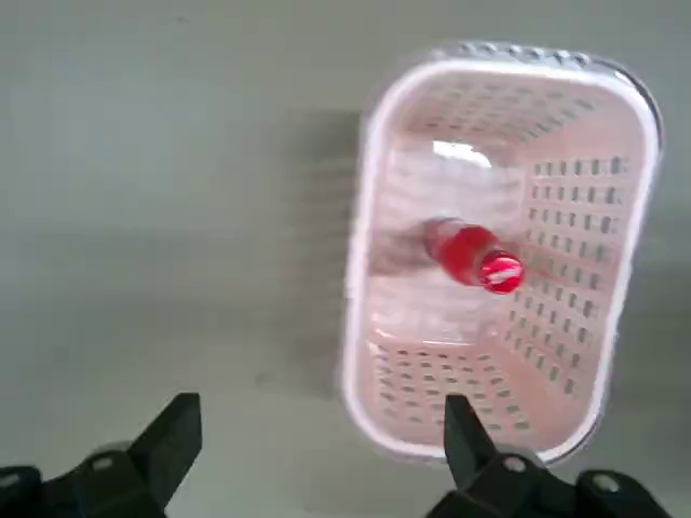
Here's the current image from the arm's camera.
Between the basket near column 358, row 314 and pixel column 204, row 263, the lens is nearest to the basket near column 358, row 314.
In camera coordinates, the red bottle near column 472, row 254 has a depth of 30.4 centimetres.
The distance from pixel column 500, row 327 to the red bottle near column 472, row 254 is 19.4 centimetres.
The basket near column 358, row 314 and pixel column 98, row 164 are 34.9 centimetres apart.
